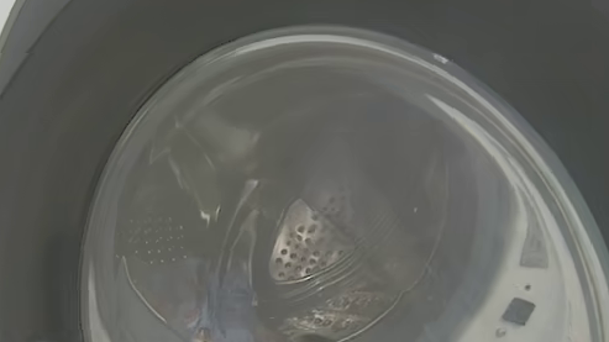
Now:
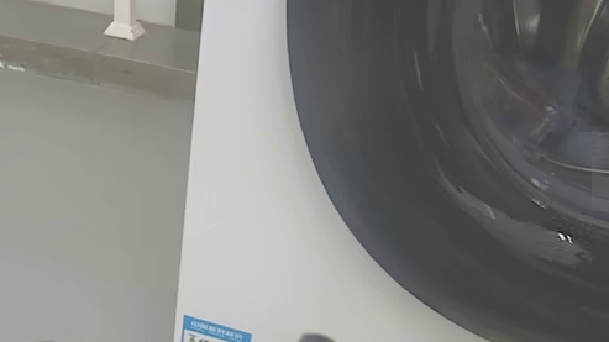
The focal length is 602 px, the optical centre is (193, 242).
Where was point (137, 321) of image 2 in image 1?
out of view
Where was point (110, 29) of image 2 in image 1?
out of view
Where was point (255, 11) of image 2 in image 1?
out of view
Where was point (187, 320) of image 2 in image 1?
out of view
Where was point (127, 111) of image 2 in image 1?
out of view
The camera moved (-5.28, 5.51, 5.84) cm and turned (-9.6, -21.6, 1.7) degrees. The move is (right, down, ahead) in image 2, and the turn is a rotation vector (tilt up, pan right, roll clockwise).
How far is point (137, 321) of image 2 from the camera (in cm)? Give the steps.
Match in image 1: out of view, so can't triangulate
Depth by eye ≈ 64.5 cm
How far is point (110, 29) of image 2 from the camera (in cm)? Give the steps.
Match in image 1: out of view, so can't triangulate
Depth by eye ≈ 109.0 cm
